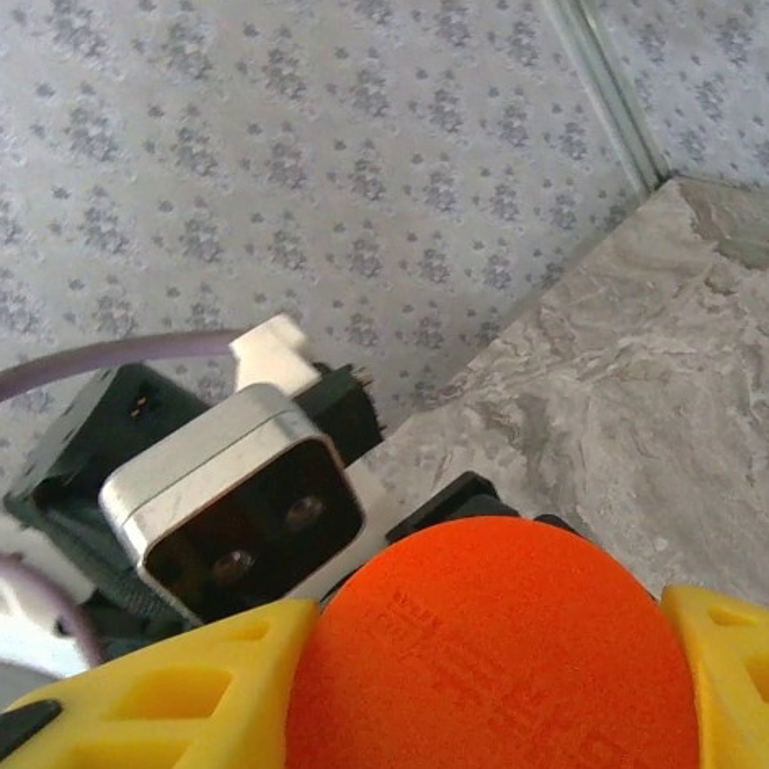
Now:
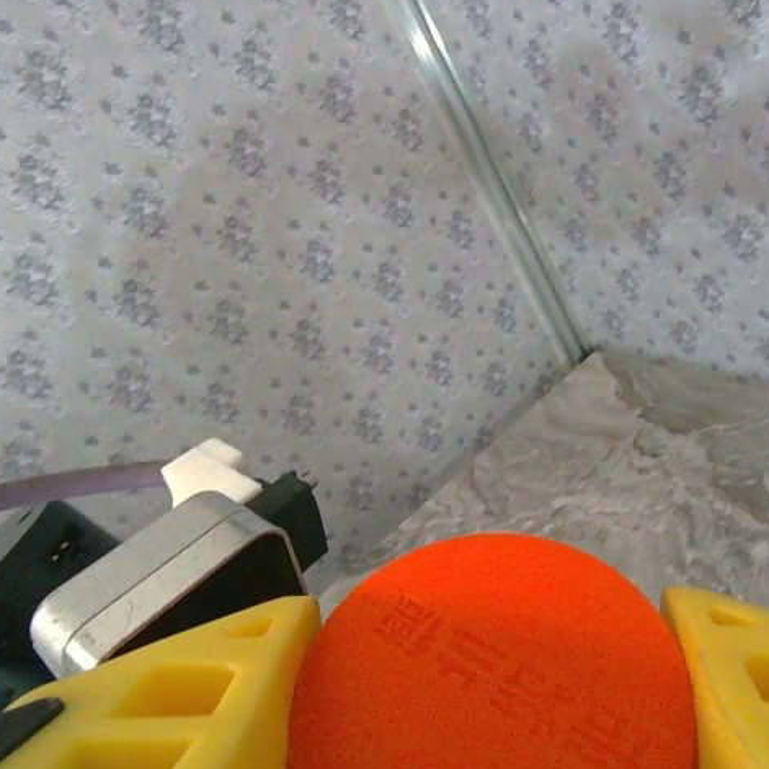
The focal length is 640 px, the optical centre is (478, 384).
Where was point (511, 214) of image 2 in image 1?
[579, 21]
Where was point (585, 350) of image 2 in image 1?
[661, 176]
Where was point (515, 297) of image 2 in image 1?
[584, 120]
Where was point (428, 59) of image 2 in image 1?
out of view
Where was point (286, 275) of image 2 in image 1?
[339, 111]
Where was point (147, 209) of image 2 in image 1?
[189, 48]
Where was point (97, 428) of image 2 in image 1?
[176, 280]
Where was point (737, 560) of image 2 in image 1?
out of view
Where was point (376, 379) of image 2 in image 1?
[439, 218]
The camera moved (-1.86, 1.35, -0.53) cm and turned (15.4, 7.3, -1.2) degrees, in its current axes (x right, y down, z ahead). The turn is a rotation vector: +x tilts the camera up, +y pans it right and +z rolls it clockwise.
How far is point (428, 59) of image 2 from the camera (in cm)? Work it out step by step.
Match in image 1: out of view, so can't triangulate
Depth by eye: about 71.9 cm
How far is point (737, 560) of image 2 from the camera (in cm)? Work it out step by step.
Match in image 1: out of view, so can't triangulate
Depth by eye: about 50.2 cm
